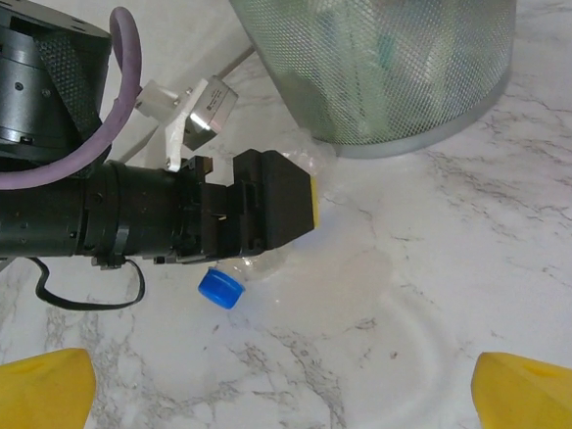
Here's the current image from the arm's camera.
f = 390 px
The spot at pixel x=56, y=146 appears at a camera distance of 166 millimetres.
The distance between the lens and the spot at pixel x=562, y=398 is 67 millimetres.
Of the spot at pixel x=476, y=292 and the spot at pixel x=72, y=328, nearest the camera position is the spot at pixel x=476, y=292.
The distance from the camera to the spot at pixel x=171, y=162 is 229 millimetres.
